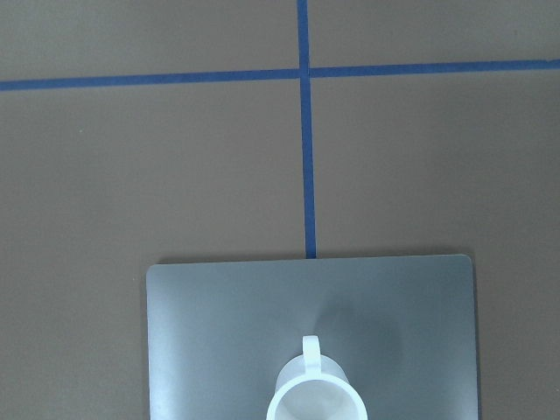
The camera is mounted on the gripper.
**How much distance separates the camera from pixel (349, 342)? A rough figure will do.**
The distance between the camera and pixel (349, 342) comes out to 0.38 metres.

**Find the cup. Give the pixel, then the depth in m.**
(315, 398), 0.35 metres

